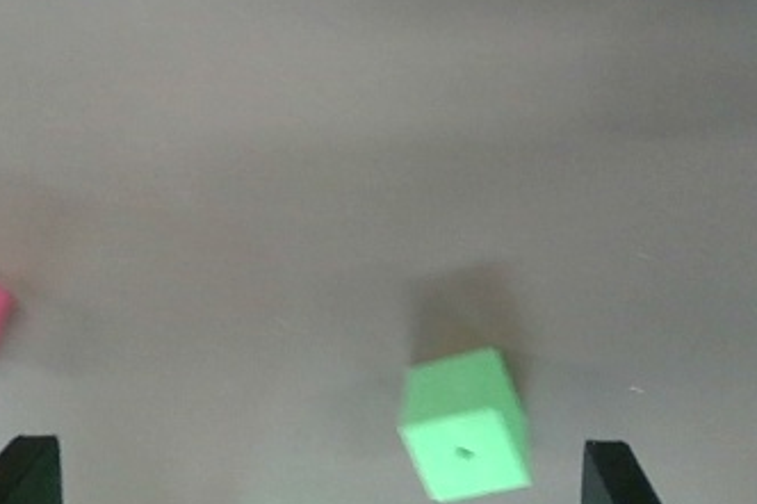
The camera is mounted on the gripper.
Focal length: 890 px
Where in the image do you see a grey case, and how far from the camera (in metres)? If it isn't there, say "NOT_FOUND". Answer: NOT_FOUND
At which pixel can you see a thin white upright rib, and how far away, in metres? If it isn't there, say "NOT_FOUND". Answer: NOT_FOUND
